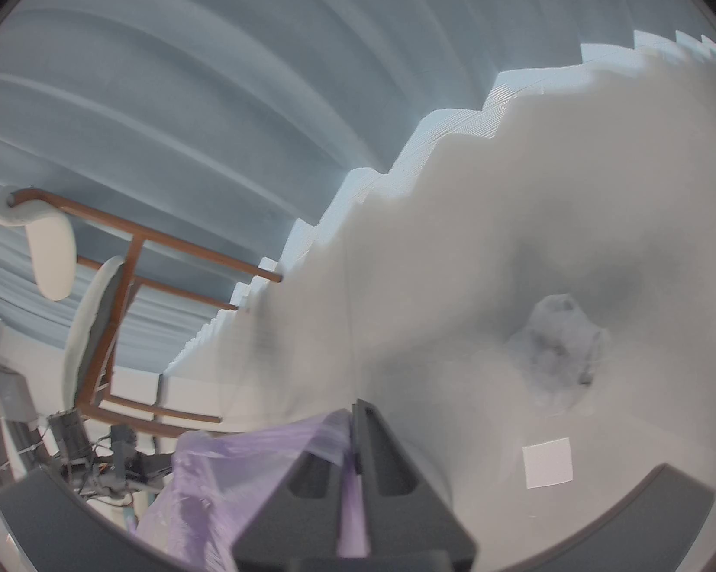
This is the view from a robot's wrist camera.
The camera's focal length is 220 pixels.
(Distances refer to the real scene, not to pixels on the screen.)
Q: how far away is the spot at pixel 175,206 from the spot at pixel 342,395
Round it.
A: around 54 cm
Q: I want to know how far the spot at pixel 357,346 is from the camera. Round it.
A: around 37 cm
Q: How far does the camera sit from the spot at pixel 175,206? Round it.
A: around 41 cm
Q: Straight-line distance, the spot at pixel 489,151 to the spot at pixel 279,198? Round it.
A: around 41 cm
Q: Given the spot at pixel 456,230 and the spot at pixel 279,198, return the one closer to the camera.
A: the spot at pixel 456,230
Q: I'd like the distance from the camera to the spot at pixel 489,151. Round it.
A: around 32 cm
